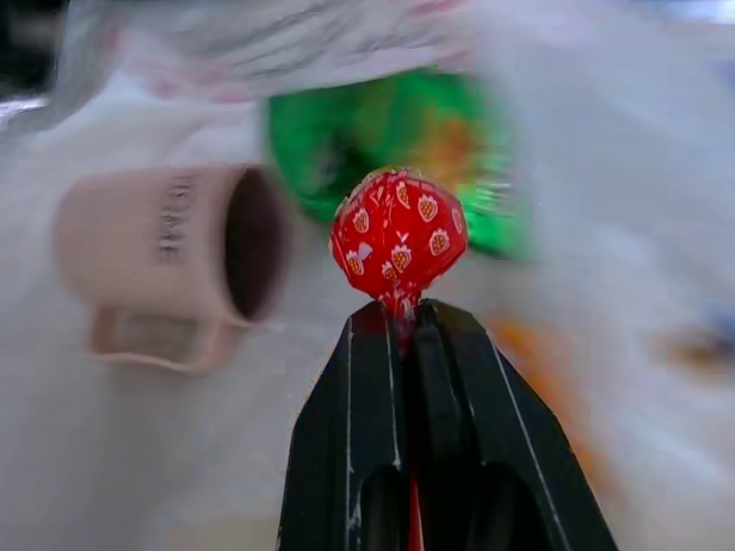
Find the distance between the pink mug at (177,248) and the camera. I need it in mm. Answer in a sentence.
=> In this image, the depth of the pink mug at (177,248) is roughly 199mm.
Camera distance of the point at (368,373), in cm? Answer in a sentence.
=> The depth of the point at (368,373) is 6.8cm.
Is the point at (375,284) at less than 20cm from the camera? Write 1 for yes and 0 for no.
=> 1
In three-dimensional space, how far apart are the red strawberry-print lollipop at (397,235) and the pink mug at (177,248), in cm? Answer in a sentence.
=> The direct distance between the red strawberry-print lollipop at (397,235) and the pink mug at (177,248) works out to 13.8cm.
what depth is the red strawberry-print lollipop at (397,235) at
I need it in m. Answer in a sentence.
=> The distance between the lens and the red strawberry-print lollipop at (397,235) is 0.093m.
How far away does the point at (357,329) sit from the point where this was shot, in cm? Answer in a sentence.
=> The depth of the point at (357,329) is 8.2cm.
